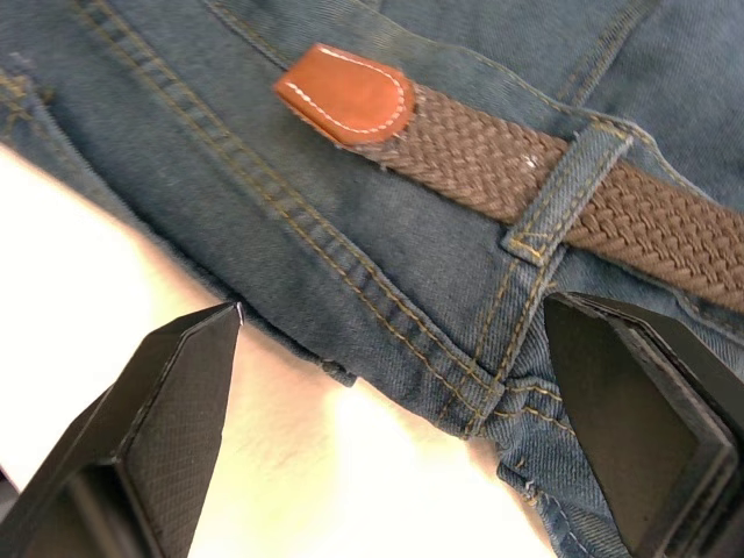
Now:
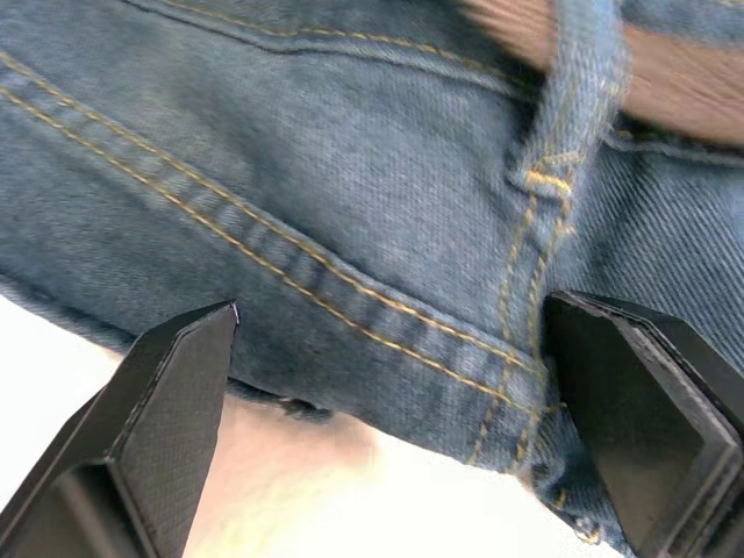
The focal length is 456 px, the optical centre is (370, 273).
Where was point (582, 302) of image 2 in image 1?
on the gripper
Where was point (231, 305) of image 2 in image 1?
on the gripper
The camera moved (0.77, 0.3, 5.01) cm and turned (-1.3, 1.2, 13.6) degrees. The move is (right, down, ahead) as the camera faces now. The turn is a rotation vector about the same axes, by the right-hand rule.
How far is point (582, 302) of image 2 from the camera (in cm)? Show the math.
Same point in image 1: it moves with the camera, so can't triangulate
Estimated depth ≈ 8.7 cm
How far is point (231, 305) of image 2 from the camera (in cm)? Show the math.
Same point in image 1: it moves with the camera, so can't triangulate
Estimated depth ≈ 9.6 cm
